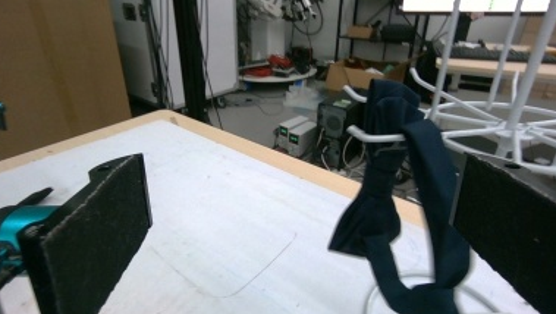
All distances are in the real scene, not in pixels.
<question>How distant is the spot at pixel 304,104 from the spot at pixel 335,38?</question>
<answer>The straight-line distance between the spot at pixel 335,38 and the spot at pixel 304,104 is 1.09 m.</answer>
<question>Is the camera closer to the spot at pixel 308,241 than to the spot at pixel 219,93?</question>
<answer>Yes.</answer>
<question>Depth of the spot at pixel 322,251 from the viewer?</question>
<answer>The distance from the camera to the spot at pixel 322,251 is 0.38 m.</answer>
